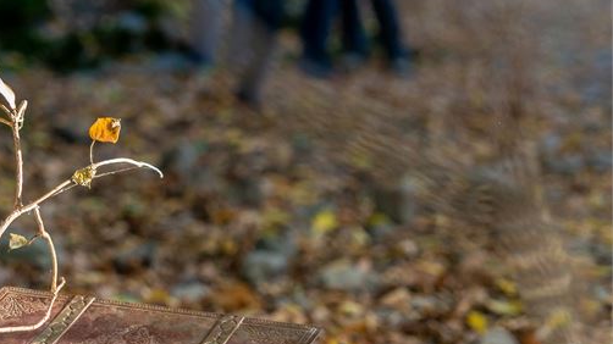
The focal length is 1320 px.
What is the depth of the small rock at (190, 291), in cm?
496.9
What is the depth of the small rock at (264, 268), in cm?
526.2
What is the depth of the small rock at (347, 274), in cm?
525.4
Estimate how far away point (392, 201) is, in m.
6.105
